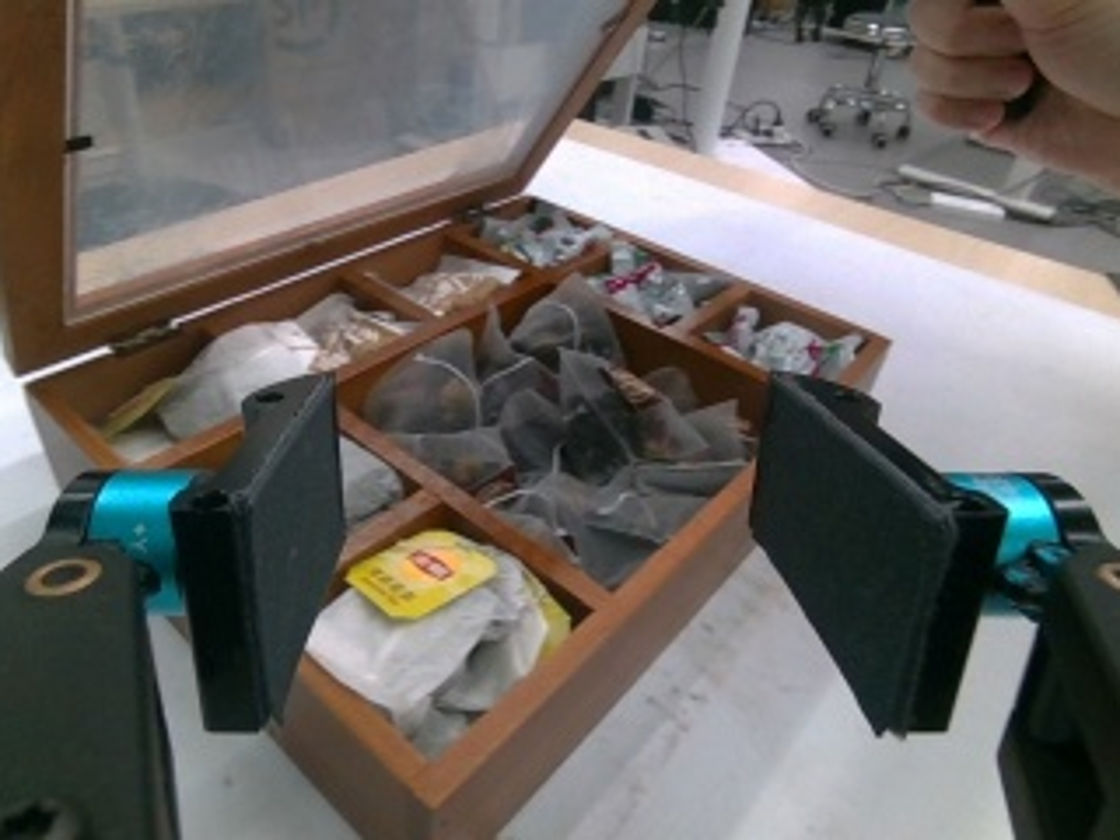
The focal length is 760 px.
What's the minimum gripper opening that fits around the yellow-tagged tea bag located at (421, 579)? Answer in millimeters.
Just about 33 millimeters.
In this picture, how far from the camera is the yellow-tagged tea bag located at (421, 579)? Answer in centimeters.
The camera is 19.2 centimeters from the yellow-tagged tea bag located at (421, 579).
